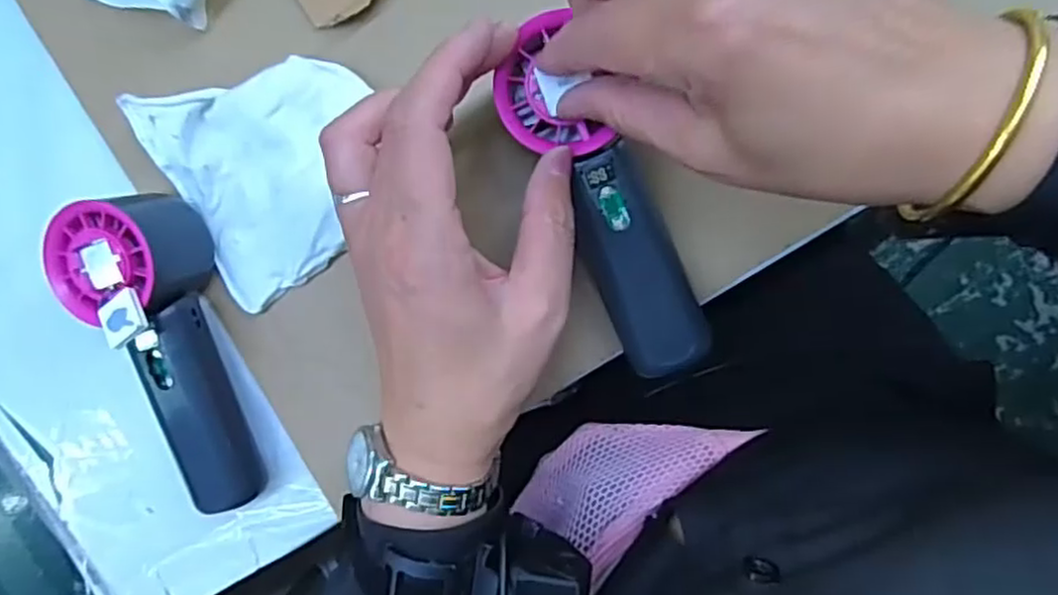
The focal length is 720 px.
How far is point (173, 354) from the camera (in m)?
0.316
